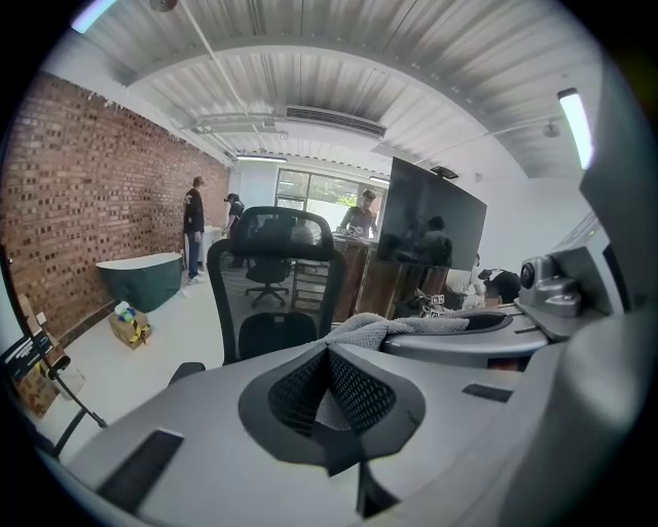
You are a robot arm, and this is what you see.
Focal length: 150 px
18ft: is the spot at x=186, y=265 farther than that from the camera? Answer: no
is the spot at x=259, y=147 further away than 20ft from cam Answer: no
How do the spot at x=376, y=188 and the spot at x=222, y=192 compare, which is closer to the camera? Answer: spot at x=222, y=192
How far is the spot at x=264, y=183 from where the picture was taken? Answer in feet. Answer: 12.7
